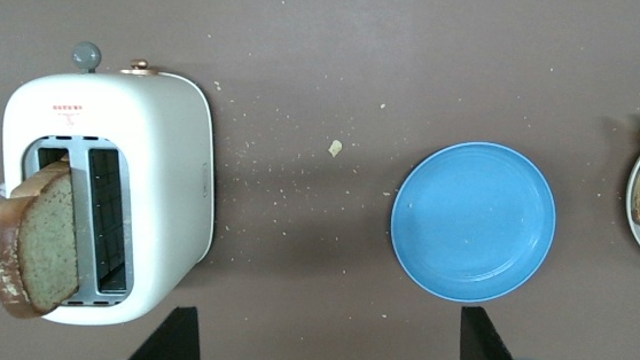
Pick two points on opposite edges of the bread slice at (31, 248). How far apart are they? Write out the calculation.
Physical size: about 10.1 cm
Edge pixels: (26, 180), (36, 315)
Size in pixels = sqrt((36 - 26)^2 + (315 - 180)^2) = 135 px
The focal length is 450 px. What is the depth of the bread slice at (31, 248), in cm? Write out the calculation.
Depth = focal length * physical size / size in pixels = 450 * 10.1 / 135 = 33.7 cm
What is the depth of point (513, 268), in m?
0.550
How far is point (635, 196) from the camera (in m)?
0.530
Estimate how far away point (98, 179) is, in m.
0.383
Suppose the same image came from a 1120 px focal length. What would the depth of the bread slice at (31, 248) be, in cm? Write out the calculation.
Depth = focal length * physical size / size in pixels = 1120 * 10.1 / 135 = 83.8 cm
